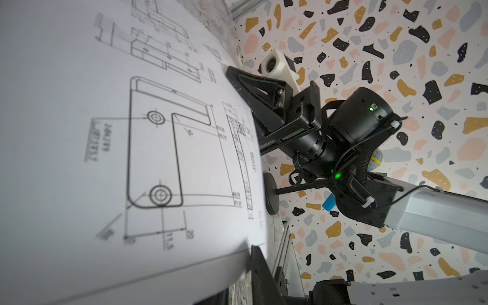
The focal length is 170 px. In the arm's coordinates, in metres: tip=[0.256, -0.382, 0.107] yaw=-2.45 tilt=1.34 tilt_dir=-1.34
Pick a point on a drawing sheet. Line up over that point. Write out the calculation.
Drawing sheet: pixel (133, 216)
Spot straight below the gripper: (239, 259)
Gap right in the picture ≈ -0.062 m
Gap up in the picture ≈ 0.006 m
Picture right, in the arm's axes = (cos(yaw), sin(yaw)) = (cos(-2.45), sin(-2.45)) = (-0.770, -0.638)
Picture up, in the arm's axes = (-sin(yaw), cos(yaw)) = (0.638, -0.770)
Move = gap right × picture right + gap up × picture up = -0.062 × (-0.770, -0.638) + 0.006 × (0.638, -0.770) = (0.052, 0.035) m
Target = tip + move = (0.256, -0.382) + (0.052, 0.035) = (0.308, -0.347) m
Distance to move = √(0.052² + 0.035²) = 0.063 m
Already lined up (within 0.02 m)? 0.063 ≥ 0.02, so no
